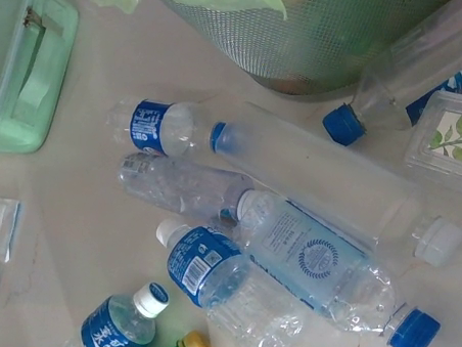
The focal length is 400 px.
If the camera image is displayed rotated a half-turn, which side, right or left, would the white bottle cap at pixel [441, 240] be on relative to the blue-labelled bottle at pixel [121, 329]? left
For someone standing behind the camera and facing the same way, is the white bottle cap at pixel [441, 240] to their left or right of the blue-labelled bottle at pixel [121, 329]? right
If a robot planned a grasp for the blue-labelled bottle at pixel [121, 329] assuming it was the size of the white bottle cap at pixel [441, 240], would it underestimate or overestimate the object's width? underestimate
